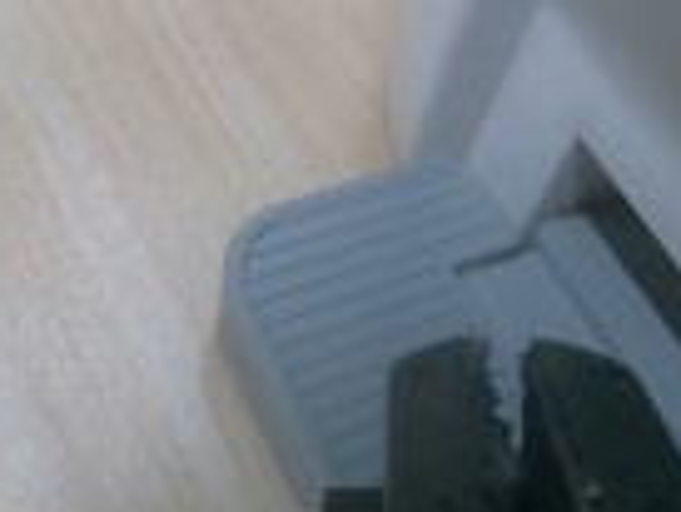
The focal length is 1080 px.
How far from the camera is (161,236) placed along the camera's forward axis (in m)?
0.14

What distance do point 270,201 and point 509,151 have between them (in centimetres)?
3.5

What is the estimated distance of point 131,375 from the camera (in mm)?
128

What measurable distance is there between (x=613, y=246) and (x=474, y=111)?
0.03 metres

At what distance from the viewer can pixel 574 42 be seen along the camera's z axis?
4.88 inches

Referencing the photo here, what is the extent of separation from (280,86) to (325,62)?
0.01 meters

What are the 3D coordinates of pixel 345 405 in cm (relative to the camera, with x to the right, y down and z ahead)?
(0.1, 1.6, 11.7)

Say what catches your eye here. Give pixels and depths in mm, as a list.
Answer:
- grey pedal (345,295): 124 mm

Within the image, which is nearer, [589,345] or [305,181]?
[589,345]

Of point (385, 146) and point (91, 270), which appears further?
point (385, 146)

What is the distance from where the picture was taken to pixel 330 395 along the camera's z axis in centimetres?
11.8

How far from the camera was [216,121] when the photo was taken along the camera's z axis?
0.16 meters

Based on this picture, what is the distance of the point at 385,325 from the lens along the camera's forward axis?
0.12m

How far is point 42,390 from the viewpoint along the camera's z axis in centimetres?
12.4

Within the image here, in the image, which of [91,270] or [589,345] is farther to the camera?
[91,270]

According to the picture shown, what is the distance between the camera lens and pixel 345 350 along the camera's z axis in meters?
0.12

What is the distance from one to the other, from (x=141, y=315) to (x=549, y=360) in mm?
59

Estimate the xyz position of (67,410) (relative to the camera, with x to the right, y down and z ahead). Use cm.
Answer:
(-3.1, 1.8, 12.2)
